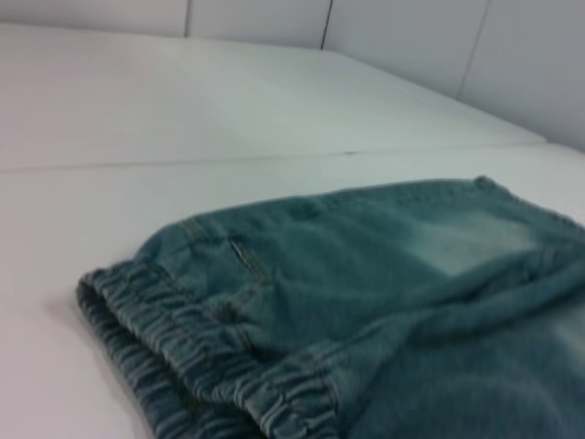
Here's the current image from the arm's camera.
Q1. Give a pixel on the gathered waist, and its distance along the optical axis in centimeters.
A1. (x=184, y=347), 28.6cm

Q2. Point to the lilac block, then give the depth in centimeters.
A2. No lilac block in view.

